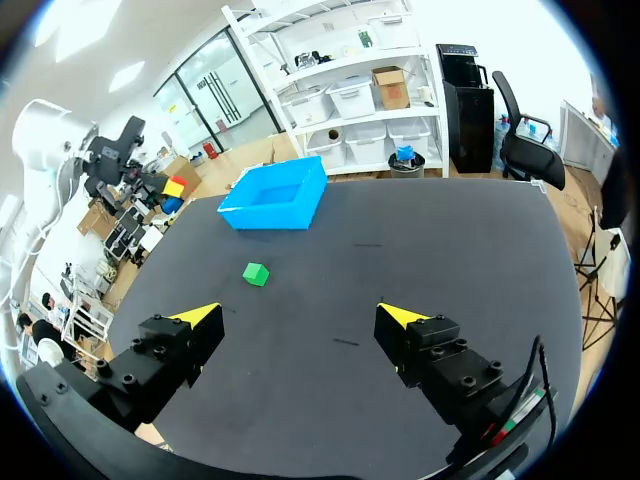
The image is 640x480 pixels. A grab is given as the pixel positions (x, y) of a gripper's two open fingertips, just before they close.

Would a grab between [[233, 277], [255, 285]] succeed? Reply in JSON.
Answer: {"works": false, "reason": "finger_hits_object"}

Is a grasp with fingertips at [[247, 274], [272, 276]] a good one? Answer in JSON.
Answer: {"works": true}

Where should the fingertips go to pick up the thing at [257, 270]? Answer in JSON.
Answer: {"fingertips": [[254, 294], [265, 261]]}

